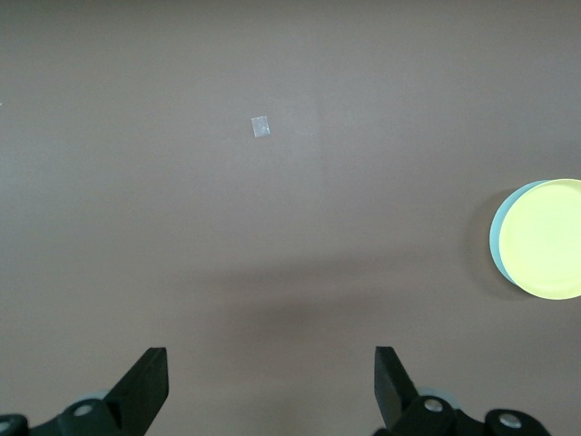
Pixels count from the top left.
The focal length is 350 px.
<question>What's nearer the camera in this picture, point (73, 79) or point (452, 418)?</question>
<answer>Point (452, 418).</answer>
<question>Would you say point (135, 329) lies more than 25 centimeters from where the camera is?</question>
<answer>Yep.</answer>
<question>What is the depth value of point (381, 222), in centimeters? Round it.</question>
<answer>57 centimeters.</answer>
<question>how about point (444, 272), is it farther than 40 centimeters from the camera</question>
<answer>Yep.</answer>
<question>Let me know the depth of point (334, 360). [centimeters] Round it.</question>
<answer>60 centimeters.</answer>
